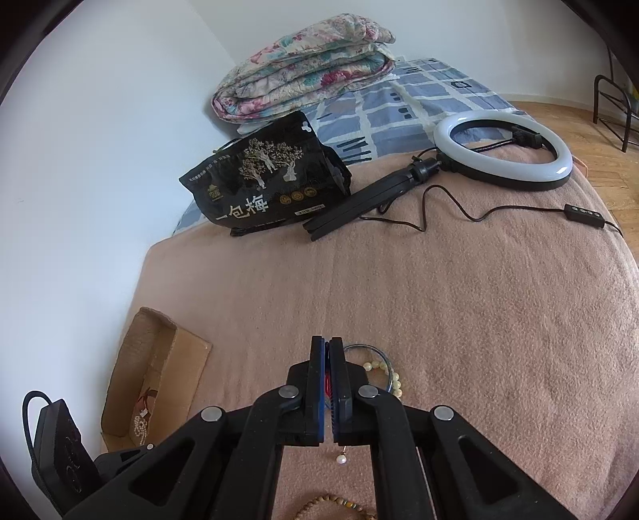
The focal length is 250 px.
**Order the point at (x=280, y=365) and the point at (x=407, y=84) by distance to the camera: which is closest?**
the point at (x=280, y=365)

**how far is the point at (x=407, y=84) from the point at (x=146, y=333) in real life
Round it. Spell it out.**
thirty-nine inches

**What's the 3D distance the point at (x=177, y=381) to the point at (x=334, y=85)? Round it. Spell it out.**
thirty-nine inches

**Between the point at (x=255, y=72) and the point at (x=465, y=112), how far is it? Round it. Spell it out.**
thirty inches

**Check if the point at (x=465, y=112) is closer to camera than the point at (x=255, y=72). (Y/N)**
Y

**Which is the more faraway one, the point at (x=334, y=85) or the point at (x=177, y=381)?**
the point at (x=334, y=85)

